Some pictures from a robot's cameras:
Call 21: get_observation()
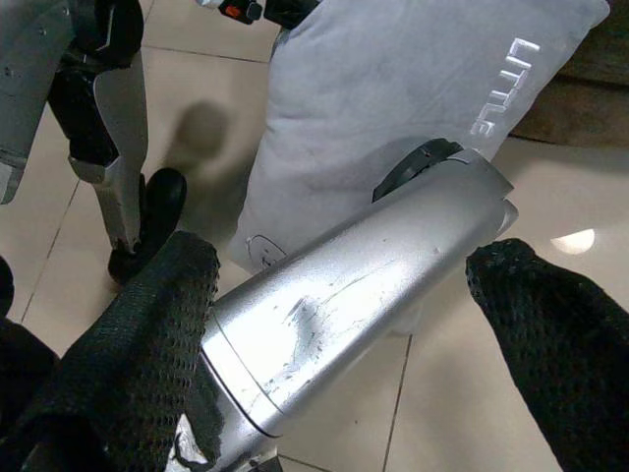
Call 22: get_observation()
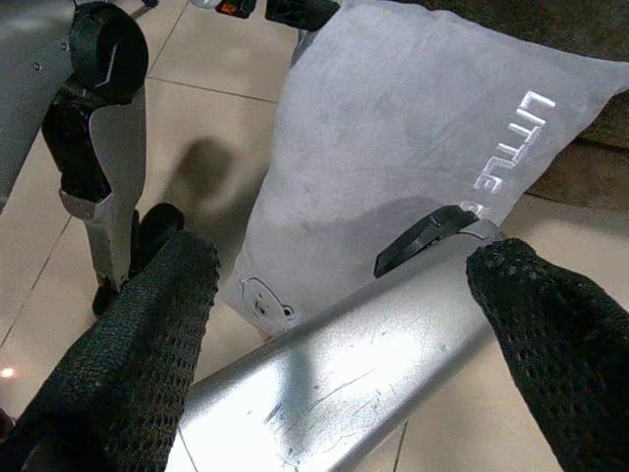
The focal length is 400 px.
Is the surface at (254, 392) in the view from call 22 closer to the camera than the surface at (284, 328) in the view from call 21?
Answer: yes
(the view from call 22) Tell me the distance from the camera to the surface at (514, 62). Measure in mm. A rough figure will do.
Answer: 259 millimetres
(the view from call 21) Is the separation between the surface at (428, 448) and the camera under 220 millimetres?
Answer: no
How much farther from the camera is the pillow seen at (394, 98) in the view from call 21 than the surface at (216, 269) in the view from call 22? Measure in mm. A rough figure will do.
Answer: 202 millimetres
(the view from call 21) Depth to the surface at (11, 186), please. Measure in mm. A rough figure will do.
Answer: 315 millimetres
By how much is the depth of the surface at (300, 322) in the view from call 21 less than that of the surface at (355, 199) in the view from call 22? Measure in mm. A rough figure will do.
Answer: 159 millimetres
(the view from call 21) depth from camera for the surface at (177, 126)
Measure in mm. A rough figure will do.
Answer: 651 millimetres
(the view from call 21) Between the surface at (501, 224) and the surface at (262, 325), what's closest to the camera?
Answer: the surface at (262, 325)
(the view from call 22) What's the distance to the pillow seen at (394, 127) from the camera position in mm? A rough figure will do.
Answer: 291 millimetres
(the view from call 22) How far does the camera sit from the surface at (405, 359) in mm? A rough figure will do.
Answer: 157 millimetres
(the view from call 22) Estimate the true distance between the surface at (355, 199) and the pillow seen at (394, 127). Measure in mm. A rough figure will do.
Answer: 66 millimetres
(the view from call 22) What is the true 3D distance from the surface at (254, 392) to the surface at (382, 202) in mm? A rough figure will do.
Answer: 204 millimetres
